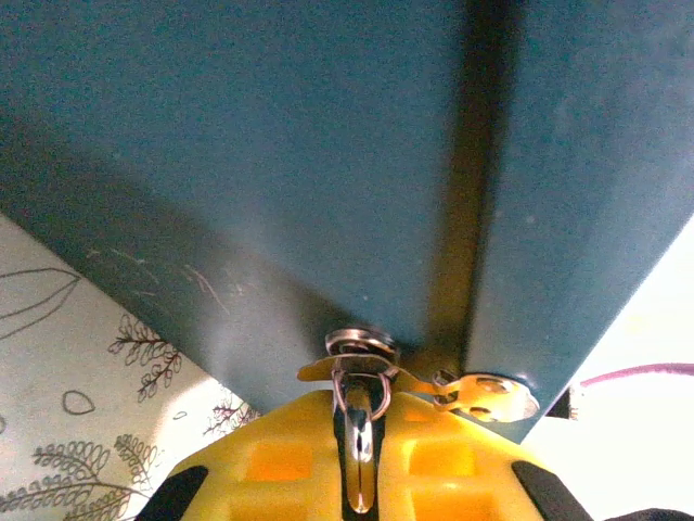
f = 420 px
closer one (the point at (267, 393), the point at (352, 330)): the point at (352, 330)
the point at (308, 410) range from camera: 83 mm
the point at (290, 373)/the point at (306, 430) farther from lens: the point at (290, 373)
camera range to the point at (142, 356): 81 mm
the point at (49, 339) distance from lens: 62 mm
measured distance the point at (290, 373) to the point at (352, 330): 31 mm
